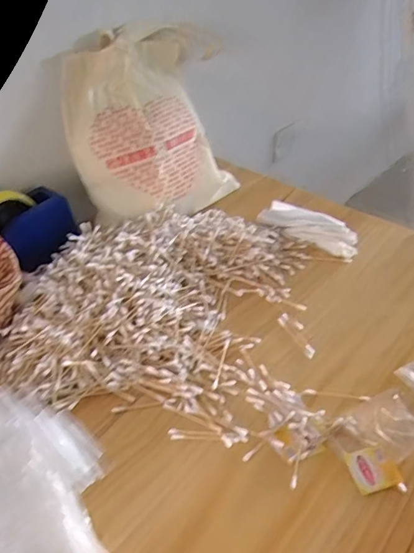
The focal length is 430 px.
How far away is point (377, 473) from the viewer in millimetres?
417

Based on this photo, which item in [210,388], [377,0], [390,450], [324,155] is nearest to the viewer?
[390,450]

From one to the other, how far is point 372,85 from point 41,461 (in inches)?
52.51

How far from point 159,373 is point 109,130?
14.75 inches

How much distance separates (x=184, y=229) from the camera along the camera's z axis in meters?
0.637

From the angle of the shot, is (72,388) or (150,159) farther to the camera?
(150,159)

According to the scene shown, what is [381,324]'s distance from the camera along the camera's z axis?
559 millimetres

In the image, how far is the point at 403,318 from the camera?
558 millimetres

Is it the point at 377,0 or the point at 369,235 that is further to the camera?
the point at 377,0

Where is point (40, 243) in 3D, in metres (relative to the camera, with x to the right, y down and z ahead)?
(-0.261, -0.051, 0.669)

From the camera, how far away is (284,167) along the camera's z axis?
177.5 cm

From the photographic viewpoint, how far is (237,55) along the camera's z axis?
4.810 feet

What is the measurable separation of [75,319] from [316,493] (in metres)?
0.333

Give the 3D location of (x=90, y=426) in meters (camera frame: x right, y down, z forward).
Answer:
(-0.129, 0.167, 0.475)

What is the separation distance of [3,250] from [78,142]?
0.675 ft

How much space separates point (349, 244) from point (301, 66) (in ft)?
3.268

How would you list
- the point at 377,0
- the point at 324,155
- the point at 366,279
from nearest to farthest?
the point at 366,279 → the point at 377,0 → the point at 324,155

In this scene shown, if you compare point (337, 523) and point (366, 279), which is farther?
point (366, 279)

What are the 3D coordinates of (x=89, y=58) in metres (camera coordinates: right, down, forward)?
(-0.173, -0.322, 0.633)

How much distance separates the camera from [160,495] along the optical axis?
0.417m

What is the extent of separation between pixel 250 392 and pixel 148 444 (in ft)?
0.411

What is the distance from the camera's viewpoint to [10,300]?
56.1cm

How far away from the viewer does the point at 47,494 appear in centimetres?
40.0
